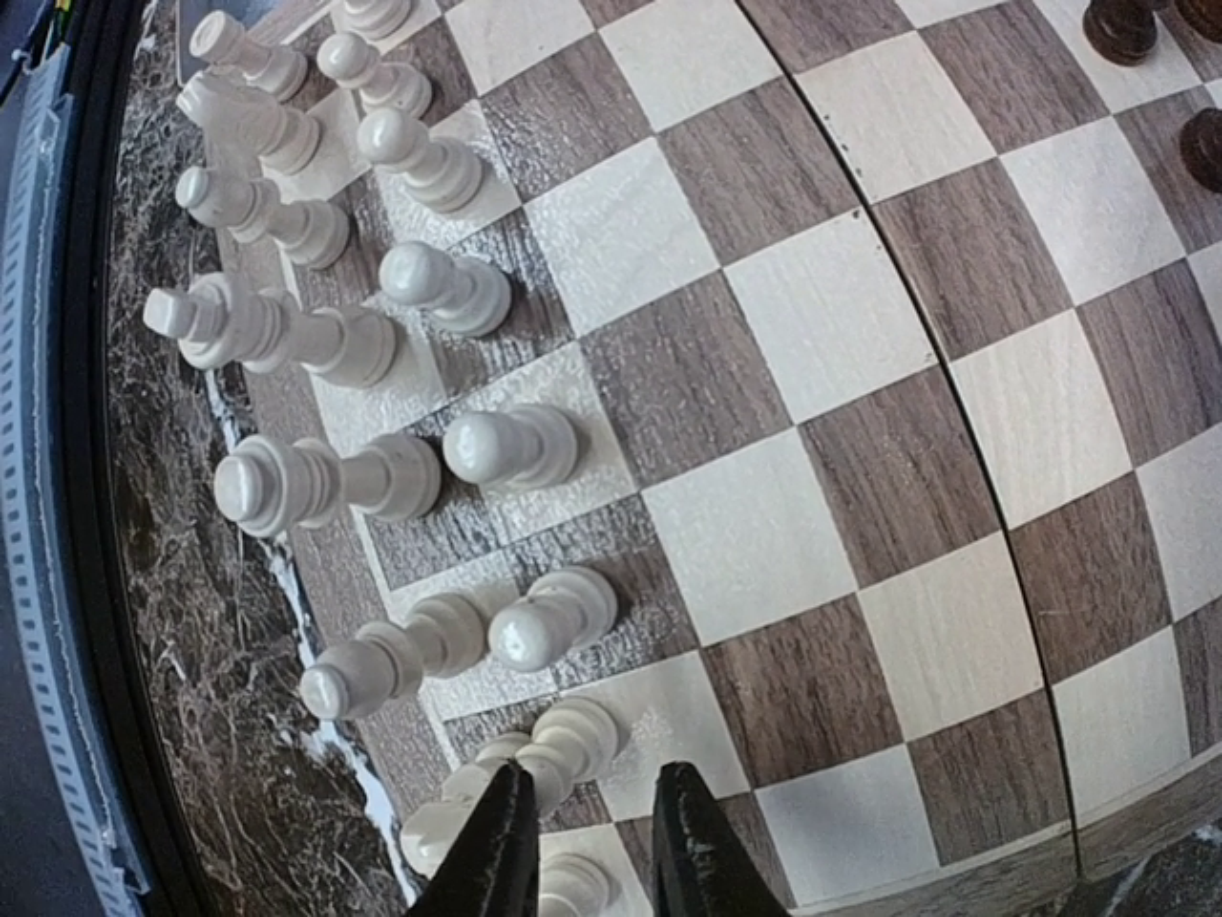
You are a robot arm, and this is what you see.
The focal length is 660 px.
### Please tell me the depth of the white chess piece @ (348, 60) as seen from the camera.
Its depth is about 0.109 m.

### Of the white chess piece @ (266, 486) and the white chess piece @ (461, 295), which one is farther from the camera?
Probably the white chess piece @ (461, 295).

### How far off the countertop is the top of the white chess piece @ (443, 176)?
It reaches 0.055 m.

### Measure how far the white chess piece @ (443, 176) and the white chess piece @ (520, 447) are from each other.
~0.059 m

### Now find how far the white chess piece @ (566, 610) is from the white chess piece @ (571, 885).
Around 0.063 m, point to point.

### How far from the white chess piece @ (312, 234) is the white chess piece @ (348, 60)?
Roughly 0.039 m in a straight line.

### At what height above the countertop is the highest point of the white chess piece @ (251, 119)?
It reaches 0.064 m.

